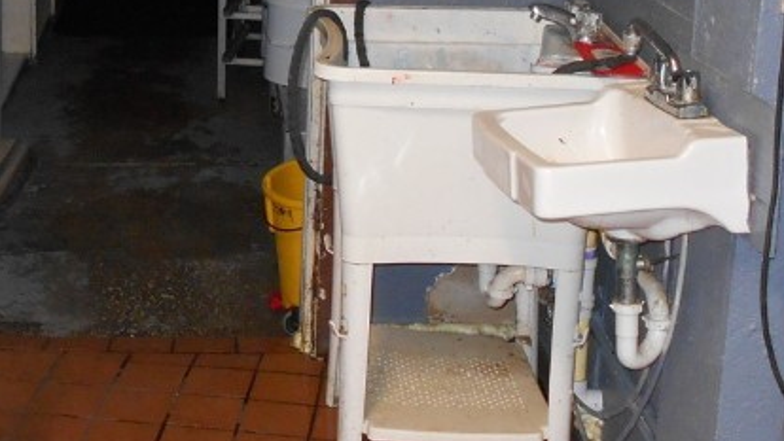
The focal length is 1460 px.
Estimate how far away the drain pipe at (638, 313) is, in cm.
231.1
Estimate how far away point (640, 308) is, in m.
2.27
